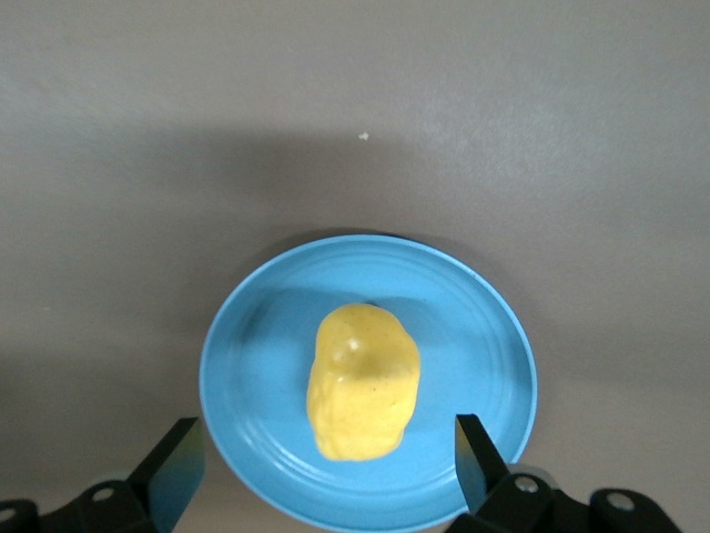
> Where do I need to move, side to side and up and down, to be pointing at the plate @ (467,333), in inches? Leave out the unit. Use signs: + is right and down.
[+2.9, -0.5]
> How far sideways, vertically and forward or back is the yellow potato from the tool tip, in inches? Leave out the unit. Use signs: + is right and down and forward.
[+0.6, -0.2, +1.7]
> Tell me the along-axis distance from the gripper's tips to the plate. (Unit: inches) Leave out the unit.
3.2
